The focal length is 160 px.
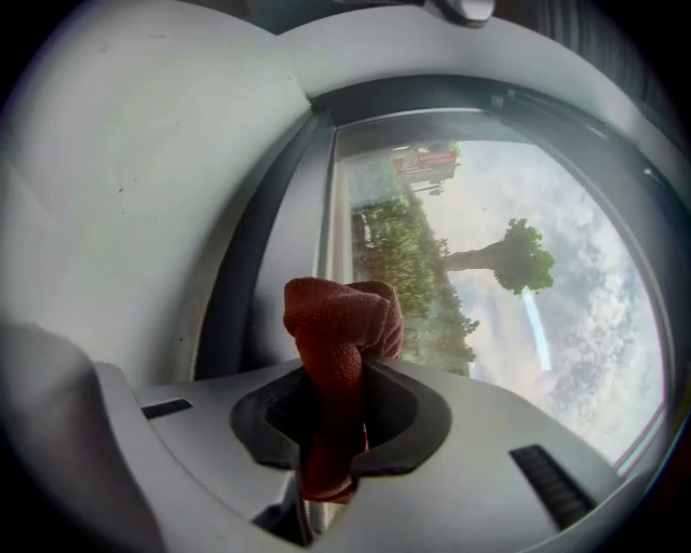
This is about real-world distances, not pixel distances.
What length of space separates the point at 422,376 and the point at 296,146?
0.936 ft

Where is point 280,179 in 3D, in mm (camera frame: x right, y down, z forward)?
(-63, -93, 144)

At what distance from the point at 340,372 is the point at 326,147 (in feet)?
1.27

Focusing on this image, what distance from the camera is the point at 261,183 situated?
0.16 m

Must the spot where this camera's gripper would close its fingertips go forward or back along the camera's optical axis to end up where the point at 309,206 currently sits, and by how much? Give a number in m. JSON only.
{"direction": "forward", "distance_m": 0.065}

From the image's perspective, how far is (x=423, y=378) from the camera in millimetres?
61

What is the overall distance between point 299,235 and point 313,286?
70 mm

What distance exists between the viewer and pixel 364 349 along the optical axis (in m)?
0.09

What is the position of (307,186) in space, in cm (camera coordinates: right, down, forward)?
(-4.2, -10.0, 17.2)

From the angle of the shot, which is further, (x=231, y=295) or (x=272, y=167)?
(x=272, y=167)

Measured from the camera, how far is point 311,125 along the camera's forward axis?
254 millimetres

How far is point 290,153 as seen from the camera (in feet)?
0.60

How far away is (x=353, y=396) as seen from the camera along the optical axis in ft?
0.24

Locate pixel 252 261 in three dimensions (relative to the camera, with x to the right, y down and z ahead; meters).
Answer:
(-0.058, -0.007, 0.095)

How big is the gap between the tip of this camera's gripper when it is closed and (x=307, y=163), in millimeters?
208

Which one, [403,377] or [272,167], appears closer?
[403,377]

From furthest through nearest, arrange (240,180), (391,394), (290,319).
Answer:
1. (240,180)
2. (290,319)
3. (391,394)

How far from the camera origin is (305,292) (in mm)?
92

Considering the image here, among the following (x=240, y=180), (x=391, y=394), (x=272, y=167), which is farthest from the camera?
(x=272, y=167)

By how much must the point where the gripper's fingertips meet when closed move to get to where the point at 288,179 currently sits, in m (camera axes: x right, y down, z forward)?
(-0.045, -0.141, 0.031)

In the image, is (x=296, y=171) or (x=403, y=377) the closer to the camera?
(x=403, y=377)

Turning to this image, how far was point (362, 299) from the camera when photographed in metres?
0.09

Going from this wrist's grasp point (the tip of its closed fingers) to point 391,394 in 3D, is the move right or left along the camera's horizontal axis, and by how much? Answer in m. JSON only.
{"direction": "right", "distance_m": 0.029}

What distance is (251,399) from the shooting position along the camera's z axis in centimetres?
4.8

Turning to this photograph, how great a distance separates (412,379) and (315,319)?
0.178 ft

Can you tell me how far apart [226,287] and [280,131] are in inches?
10.77
